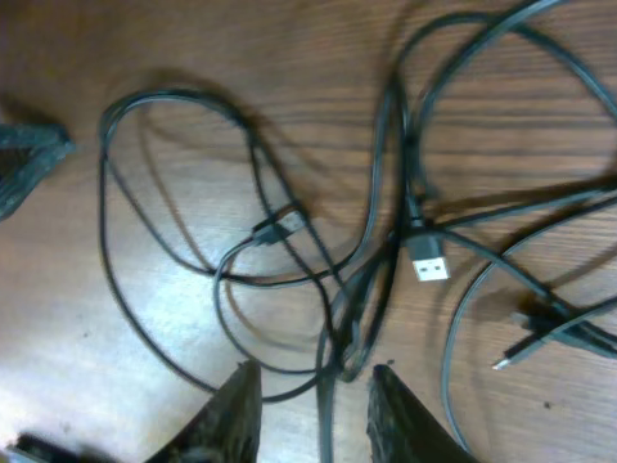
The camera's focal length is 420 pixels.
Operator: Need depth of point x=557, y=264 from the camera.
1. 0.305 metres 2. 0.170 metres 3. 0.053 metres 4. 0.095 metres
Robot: 2
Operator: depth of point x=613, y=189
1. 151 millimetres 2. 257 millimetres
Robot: 1
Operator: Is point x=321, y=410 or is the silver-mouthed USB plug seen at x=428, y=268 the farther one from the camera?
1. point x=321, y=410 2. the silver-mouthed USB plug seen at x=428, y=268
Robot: 1
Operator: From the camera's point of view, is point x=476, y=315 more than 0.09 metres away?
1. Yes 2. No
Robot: 1
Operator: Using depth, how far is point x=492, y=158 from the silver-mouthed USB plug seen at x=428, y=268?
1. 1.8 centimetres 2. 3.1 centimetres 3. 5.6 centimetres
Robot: 3
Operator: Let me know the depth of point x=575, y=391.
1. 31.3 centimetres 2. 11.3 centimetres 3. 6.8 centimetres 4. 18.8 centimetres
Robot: 4
